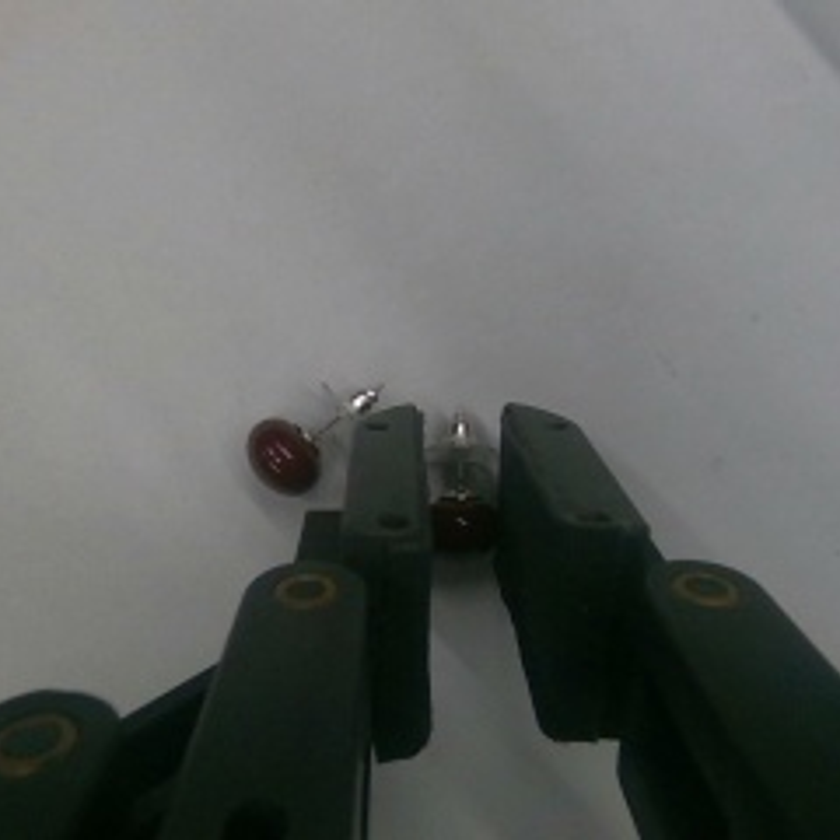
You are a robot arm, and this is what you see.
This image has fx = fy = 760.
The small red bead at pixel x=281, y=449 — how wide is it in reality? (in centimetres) 1.1 centimetres
